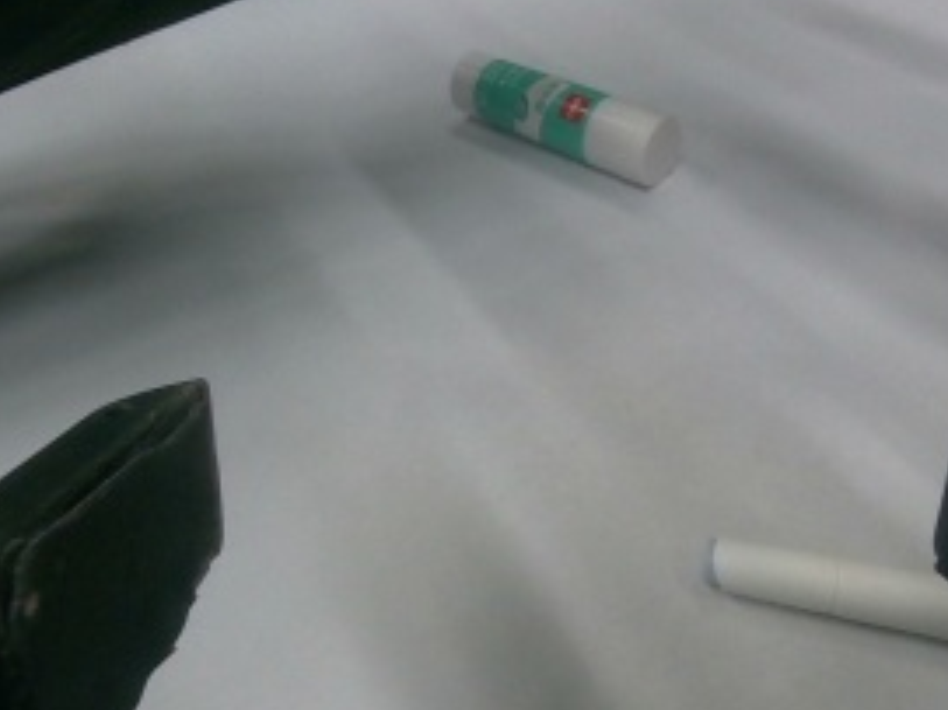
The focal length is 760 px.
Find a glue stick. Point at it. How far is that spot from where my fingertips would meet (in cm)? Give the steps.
Where the fingertips would meet: pixel (558, 428), depth ≈ 11.2 cm
Glue stick: pixel (540, 106), depth ≈ 28.0 cm
Ahead = object depth − fingertip depth = 28.0 − 11.2 = 16.8 cm
Right of the fingertips ≈ 0.7 cm
Down from the fingertips ≈ -10.7 cm
Total distance = √(ahead² + right² + down²) = √(16.8² + 0.7² + (-10.7)²) = 19.9 cm
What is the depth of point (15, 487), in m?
0.065
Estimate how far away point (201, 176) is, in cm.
32.6
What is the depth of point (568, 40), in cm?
35.0
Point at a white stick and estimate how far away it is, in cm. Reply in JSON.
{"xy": [911, 603], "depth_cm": 15.8}
